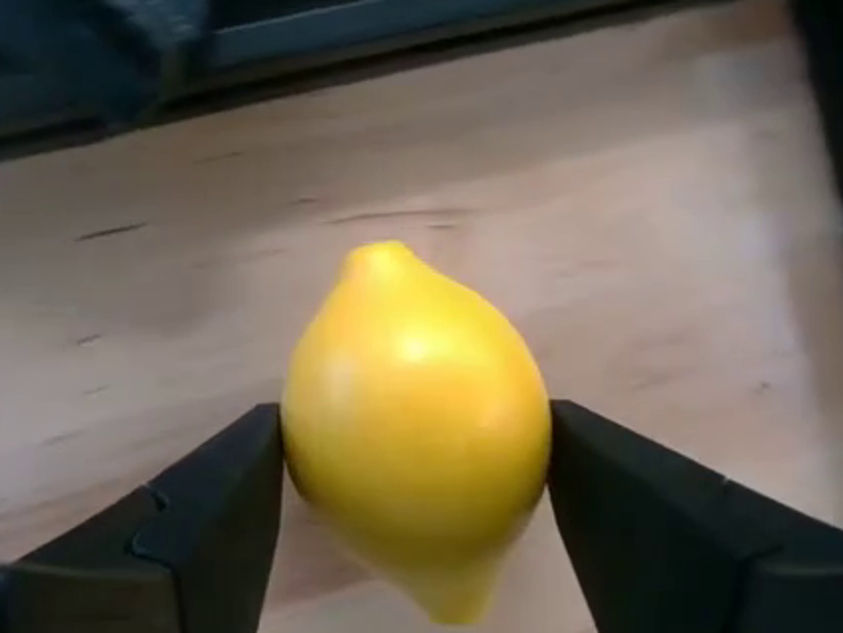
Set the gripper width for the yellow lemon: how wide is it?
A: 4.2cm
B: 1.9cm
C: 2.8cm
A
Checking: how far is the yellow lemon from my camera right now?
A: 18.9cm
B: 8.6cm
B
